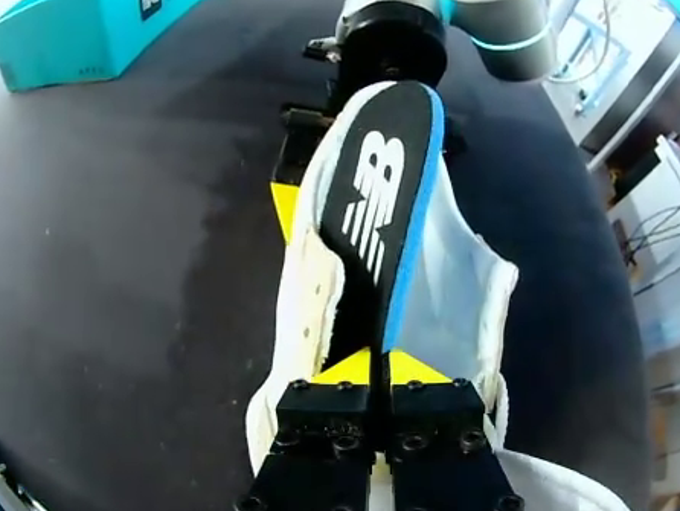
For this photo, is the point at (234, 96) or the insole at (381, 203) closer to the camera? insole at (381, 203)
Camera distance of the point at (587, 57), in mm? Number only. 1838
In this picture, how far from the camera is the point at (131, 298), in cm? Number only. 19.6
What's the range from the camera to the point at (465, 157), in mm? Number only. 304
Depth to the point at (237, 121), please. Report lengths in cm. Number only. 28.1
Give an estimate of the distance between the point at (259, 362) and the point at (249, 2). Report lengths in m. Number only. 0.559
